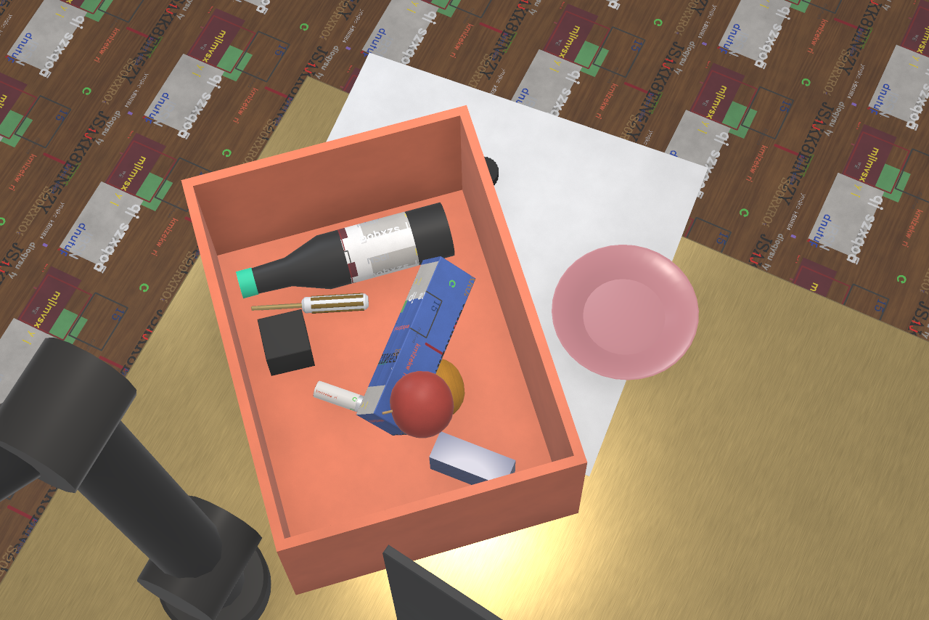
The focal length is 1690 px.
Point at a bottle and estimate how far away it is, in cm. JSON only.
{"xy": [356, 253], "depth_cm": 179.4}
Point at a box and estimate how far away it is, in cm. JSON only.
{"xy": [417, 335], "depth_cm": 170.1}
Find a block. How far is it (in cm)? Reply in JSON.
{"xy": [468, 460], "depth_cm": 172.1}
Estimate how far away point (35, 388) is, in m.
1.294
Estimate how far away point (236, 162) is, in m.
2.944
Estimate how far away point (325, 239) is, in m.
1.800
